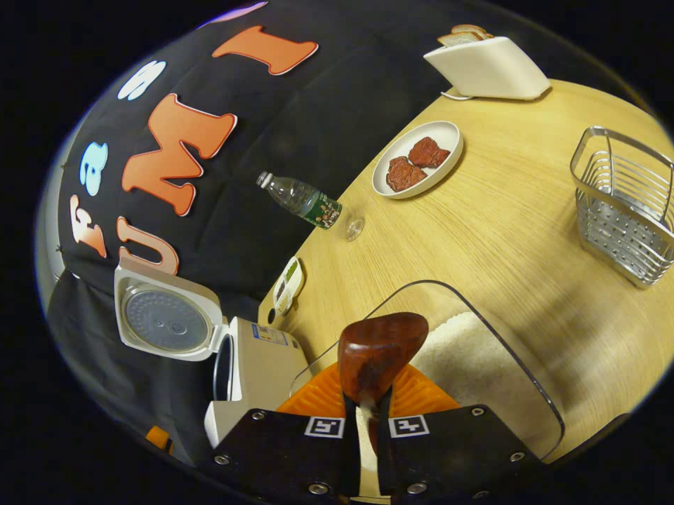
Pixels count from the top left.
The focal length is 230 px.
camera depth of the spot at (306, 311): 46.6 cm
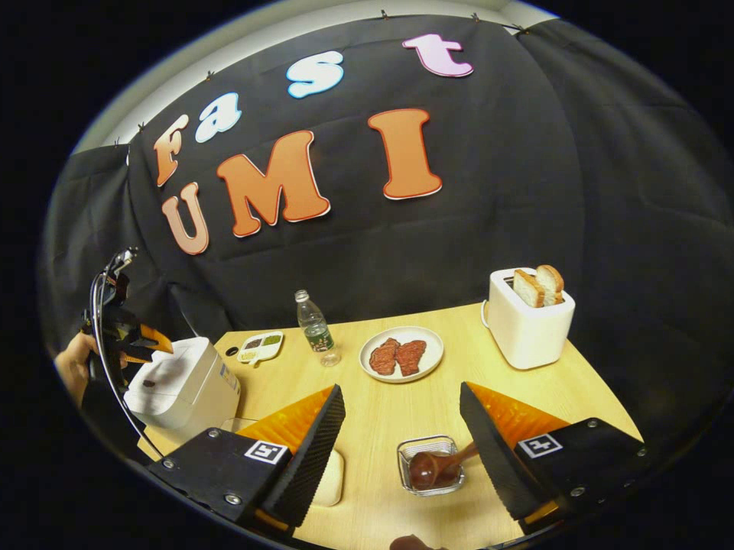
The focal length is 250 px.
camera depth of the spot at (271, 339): 73.0 cm
